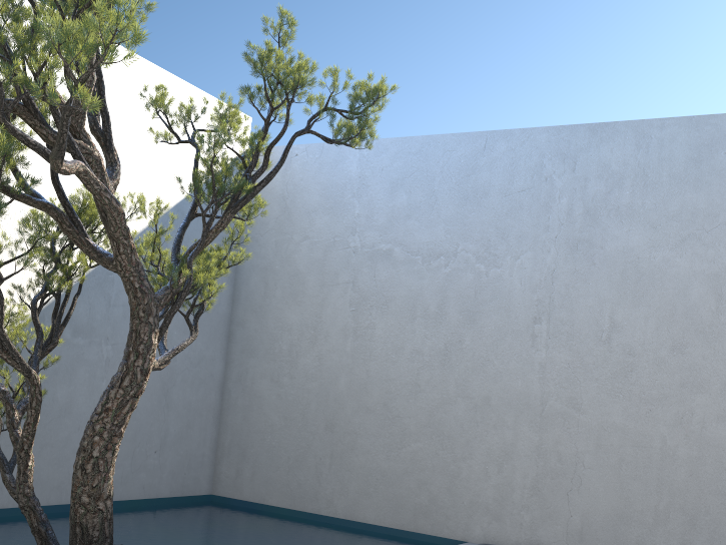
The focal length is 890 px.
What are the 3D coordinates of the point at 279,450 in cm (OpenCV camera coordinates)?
(-62, 133, 652)

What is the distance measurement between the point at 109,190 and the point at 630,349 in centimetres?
335

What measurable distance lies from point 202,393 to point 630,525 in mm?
3190

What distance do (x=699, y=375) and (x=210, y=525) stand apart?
312 cm

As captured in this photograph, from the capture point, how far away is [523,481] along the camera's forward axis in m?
5.62

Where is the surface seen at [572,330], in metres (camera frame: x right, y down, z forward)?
(1.32, 0.37, 5.65)

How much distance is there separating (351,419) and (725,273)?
2607 mm

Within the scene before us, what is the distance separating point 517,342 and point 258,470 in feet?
7.24

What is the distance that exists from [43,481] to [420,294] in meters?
2.78

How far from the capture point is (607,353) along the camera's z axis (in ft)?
18.1

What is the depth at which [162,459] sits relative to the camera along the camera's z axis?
6246mm

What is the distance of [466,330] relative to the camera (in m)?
5.99

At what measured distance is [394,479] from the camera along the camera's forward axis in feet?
19.8

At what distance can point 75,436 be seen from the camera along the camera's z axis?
552cm

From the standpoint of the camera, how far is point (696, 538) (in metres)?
5.09

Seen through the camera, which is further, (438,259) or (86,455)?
(438,259)

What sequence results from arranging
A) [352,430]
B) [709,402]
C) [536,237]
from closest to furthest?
[709,402] < [536,237] < [352,430]

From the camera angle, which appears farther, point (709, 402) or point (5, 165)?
point (709, 402)

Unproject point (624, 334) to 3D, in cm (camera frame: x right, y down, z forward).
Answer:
(159, 38, 549)

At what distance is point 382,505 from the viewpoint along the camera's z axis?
605 centimetres

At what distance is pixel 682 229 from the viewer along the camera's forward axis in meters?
5.45

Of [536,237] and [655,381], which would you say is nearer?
[655,381]

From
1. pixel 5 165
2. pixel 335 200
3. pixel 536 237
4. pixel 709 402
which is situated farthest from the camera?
pixel 335 200
